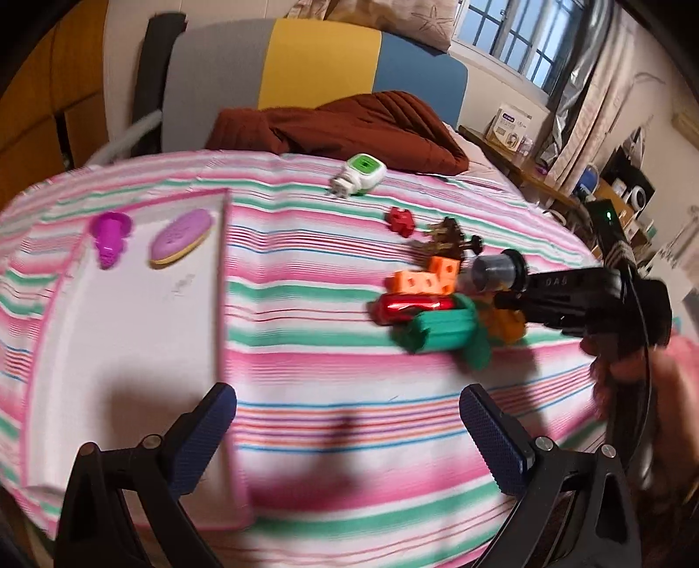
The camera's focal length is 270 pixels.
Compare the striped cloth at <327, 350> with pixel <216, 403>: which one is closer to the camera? pixel <216, 403>
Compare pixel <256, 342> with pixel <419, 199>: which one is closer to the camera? pixel <256, 342>
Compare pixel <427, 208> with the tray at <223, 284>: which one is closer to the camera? the tray at <223, 284>
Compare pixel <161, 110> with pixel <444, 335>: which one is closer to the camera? pixel <444, 335>
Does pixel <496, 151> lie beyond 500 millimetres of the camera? yes
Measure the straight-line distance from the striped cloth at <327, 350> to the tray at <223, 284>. 91 millimetres
